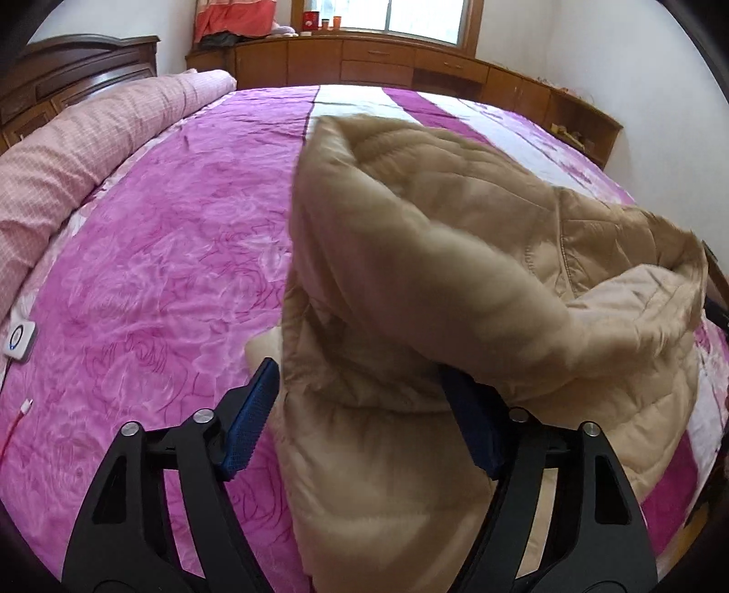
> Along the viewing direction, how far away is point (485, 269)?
6.9 cm
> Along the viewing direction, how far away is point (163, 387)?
16.5 cm
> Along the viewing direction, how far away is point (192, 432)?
6.1 cm
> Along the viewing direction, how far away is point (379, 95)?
91.0 cm
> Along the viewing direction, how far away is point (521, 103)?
154.0 cm
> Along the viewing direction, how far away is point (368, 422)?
14.0 cm
